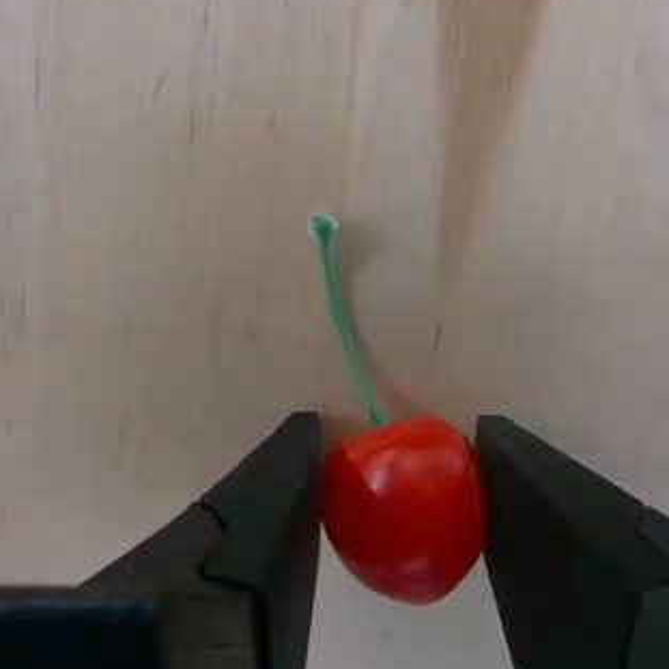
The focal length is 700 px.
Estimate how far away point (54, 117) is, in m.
0.095
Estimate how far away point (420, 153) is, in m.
0.105
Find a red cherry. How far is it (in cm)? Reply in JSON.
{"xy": [401, 474], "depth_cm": 9.2}
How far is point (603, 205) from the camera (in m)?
0.112
